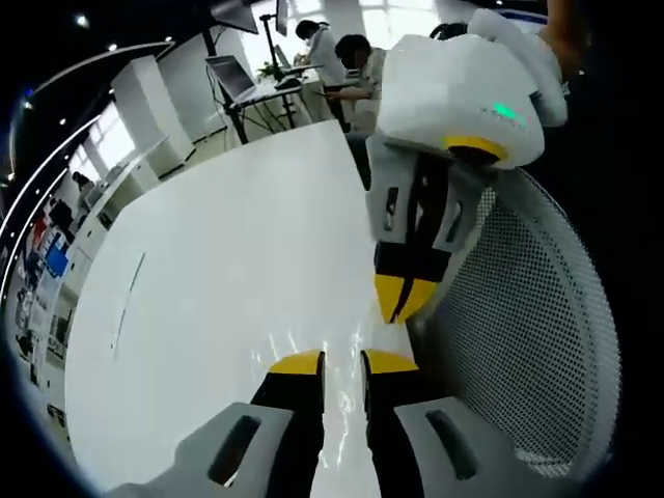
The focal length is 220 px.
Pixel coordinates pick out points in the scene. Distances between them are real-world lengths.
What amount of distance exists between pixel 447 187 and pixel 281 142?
0.794 metres

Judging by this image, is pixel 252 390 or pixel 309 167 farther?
pixel 309 167

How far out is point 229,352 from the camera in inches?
10.75

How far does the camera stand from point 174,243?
53.6cm

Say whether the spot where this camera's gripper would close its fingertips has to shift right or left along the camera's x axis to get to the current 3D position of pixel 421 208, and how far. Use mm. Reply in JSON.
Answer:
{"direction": "right", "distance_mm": 64}

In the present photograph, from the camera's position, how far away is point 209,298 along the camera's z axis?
13.96 inches

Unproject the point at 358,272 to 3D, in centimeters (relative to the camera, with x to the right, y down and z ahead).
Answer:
(3.0, 3.3, 32.6)

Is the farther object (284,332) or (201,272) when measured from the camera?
(201,272)

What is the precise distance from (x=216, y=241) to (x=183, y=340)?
256 mm

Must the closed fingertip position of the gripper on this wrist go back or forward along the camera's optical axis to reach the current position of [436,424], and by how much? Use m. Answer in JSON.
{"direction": "back", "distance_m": 0.076}

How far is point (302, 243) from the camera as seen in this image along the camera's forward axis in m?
0.397

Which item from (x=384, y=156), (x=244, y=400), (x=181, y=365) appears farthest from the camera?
(x=181, y=365)

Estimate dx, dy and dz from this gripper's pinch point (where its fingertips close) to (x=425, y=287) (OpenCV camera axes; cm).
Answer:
(7.3, -2.0, 4.2)

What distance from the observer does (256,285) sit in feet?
1.151

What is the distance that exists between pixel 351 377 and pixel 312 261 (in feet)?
0.640

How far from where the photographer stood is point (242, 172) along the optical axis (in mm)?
706

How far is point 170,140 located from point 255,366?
4.535 meters

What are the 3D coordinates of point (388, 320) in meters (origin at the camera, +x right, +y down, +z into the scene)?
(0.045, 0.062, 0.186)

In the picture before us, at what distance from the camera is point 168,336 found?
0.308m

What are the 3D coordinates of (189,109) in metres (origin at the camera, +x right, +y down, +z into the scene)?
(-2.974, -2.806, 2.943)

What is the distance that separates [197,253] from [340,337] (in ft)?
1.359

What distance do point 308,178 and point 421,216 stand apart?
0.469 m

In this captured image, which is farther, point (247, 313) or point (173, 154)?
point (173, 154)

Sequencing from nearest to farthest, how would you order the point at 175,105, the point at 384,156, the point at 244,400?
1. the point at 384,156
2. the point at 244,400
3. the point at 175,105

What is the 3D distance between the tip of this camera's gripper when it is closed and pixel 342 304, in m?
0.172

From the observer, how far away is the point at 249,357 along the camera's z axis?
0.865ft

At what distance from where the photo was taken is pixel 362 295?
0.977ft
